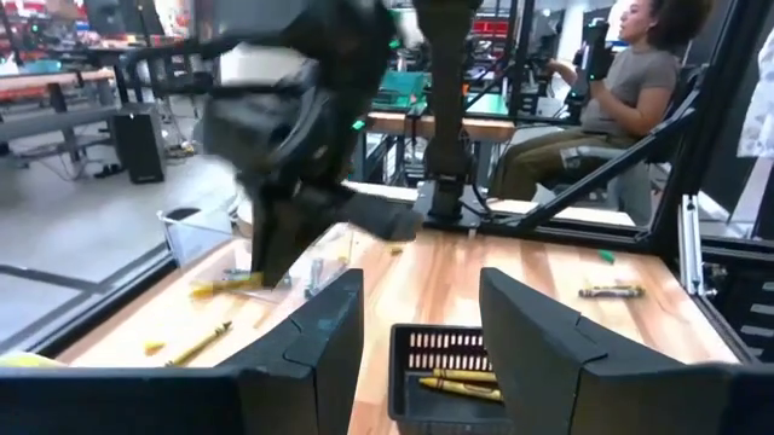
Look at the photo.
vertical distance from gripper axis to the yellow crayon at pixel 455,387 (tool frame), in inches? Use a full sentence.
The vertical component of the yellow crayon at pixel 455,387's offset from the gripper axis, in the wrist image, is 9.2 inches down.
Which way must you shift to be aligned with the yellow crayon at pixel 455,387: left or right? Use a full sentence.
Measured against the claw, the yellow crayon at pixel 455,387 lies right.
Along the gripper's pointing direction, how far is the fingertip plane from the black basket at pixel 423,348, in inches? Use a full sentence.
For the fingertips to be even with the black basket at pixel 423,348, the arm must advance 9.6 inches.
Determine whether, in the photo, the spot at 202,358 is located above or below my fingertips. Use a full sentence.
In the photo, the spot at 202,358 is below the fingertips.
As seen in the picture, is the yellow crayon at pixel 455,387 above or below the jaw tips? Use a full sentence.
The yellow crayon at pixel 455,387 appears below the jaw tips in the picture.
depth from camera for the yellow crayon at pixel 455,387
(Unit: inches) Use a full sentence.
The estimated depth of the yellow crayon at pixel 455,387 from the camera is 15.3 inches.
